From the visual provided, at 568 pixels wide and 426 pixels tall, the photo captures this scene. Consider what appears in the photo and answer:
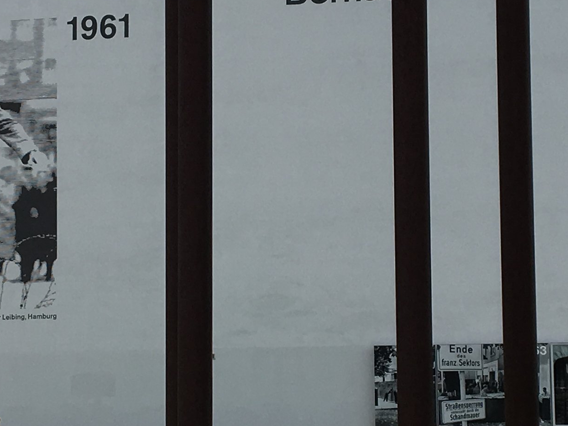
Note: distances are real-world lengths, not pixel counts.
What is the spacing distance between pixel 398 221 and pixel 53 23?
29.6m

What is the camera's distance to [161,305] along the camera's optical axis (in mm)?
30991

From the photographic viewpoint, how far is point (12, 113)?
107ft

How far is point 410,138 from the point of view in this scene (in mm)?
4284

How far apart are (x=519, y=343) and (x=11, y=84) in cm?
2957

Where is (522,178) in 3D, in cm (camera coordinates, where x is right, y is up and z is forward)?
(77, 11, 432)

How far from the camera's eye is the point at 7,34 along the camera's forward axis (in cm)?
3290

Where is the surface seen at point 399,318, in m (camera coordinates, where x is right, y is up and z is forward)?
(0.36, -0.33, 4.18)

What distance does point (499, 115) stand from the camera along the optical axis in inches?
166

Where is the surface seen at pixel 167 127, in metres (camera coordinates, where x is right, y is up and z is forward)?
(-0.40, 0.30, 4.59)

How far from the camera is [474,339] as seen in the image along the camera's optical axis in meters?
30.7

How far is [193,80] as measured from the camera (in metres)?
4.20

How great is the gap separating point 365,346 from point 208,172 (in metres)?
27.2

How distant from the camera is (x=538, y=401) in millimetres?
4397

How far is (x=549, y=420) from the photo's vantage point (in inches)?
1200
